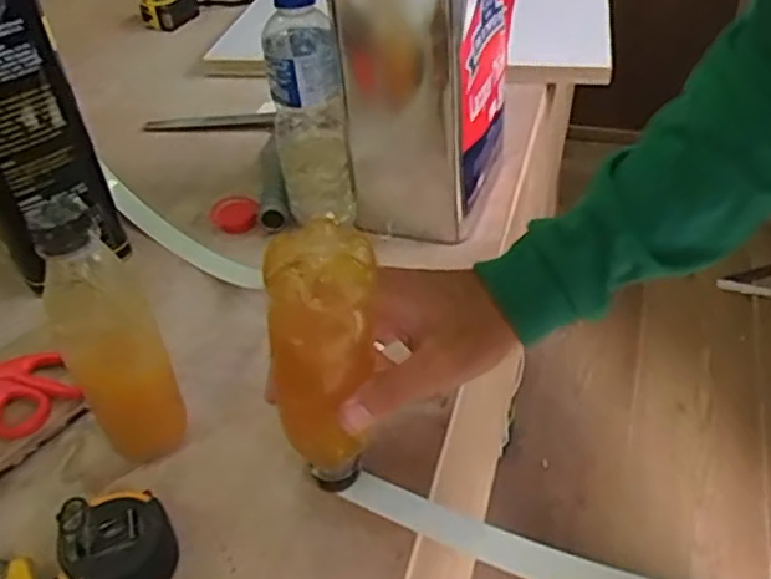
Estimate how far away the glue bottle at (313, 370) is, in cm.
39.1
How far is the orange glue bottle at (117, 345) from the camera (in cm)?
44.0
